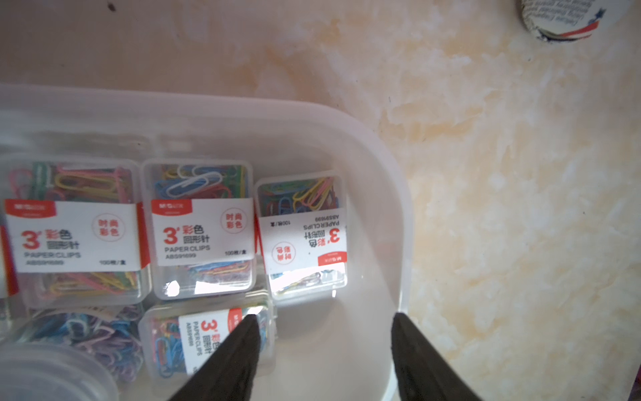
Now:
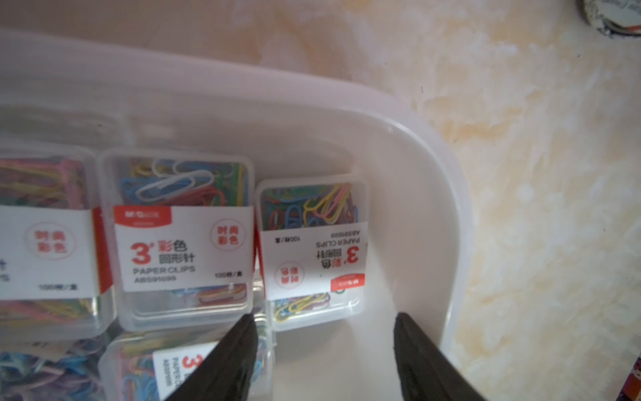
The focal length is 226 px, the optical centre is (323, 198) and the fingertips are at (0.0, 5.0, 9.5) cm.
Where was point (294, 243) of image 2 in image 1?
[285, 226]
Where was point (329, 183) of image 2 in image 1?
[313, 178]
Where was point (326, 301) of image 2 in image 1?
[316, 277]
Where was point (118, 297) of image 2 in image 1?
[153, 273]
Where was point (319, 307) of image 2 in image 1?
[311, 283]
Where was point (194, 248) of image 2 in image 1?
[209, 231]
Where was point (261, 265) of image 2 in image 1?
[261, 245]
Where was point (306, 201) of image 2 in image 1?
[295, 193]
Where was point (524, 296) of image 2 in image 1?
[511, 279]
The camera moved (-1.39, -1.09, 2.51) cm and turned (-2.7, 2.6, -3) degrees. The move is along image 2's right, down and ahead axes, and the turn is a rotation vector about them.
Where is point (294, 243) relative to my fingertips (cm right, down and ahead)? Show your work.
Match in image 1: (285, 226)
Lens distortion: small
With the camera's turn undone = (285, 226) rotated by (2.7, -2.6, 3) degrees = (273, 213)
Parallax in y = 213 - 243 = -30 px
Pixels from centre = 213 - 198 = 15 px
Depth = (focal length * move down - pixels from centre * move ahead) / parallax = (226 * (-1.09) - 15 * 2.51) / (-30) = (-246.34 - 37.65) / (-30) = -283.99 / (-30) = 9.5 cm
Right of the camera = (x - centre x) * depth / focal length = (294 - 323) * 9.5 / 226 = -1.2 cm
Down from the camera = (y - centre y) * depth / focal length = (243 - 198) * 9.5 / 226 = 1.9 cm
Offset = (right, down, depth) - fingertips = (-1.2, 1.9, 9.5) - (0.0, 5.0, 9.5) = (-1.2, -3.1, 0.0) cm
Between the fingers? no
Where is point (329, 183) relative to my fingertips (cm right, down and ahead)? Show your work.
Match in image 1: (313, 178)
Lens distortion: small
With the camera's turn undone = (313, 178) rotated by (2.7, -2.6, 3) degrees = (304, 166)
Parallax in x = 304 - 329 = -25 px
Pixels from centre = 304 - 323 = -19 px
Depth = (focal length * move right - pixels from centre * move ahead) / parallax = (226 * (-1.39) - (-19) * 2.51) / (-25) = (-314.14 - (-47.69)) / (-25) = -266.45 / (-25) = 10.7 cm
Right of the camera = (x - centre x) * depth / focal length = (329 - 323) * 10.7 / 226 = 0.3 cm
Down from the camera = (y - centre y) * depth / focal length = (183 - 198) * 10.7 / 226 = -0.7 cm
Offset = (right, down, depth) - fingertips = (0.3, -0.7, 10.7) - (0.0, 5.0, 9.5) = (0.3, -5.7, 1.2) cm
Between the fingers? no
